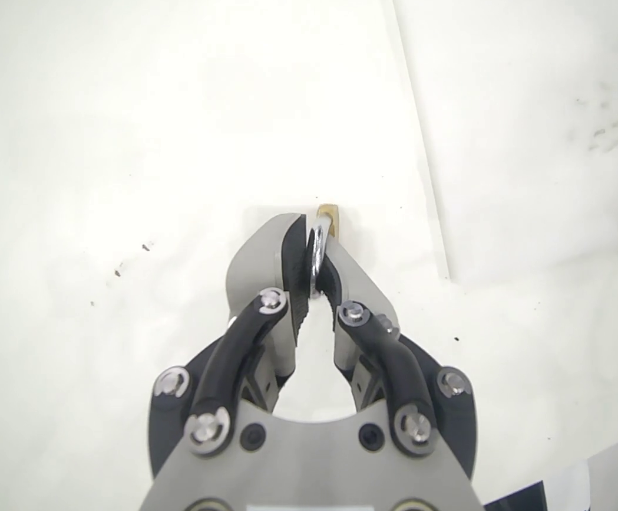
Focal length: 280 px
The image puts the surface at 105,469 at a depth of 194 millimetres.
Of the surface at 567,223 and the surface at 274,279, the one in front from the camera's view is the surface at 274,279.
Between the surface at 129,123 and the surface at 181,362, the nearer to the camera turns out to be the surface at 129,123.
